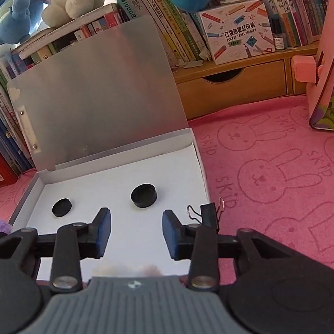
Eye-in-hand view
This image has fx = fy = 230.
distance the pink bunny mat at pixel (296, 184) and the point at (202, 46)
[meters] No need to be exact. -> 0.30 m
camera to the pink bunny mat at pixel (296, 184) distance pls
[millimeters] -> 258 mm
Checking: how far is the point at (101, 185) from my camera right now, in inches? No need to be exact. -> 14 in
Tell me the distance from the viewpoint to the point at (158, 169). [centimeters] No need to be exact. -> 35 cm
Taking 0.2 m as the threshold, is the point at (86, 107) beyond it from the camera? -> Yes
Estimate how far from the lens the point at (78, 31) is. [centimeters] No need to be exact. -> 35 cm
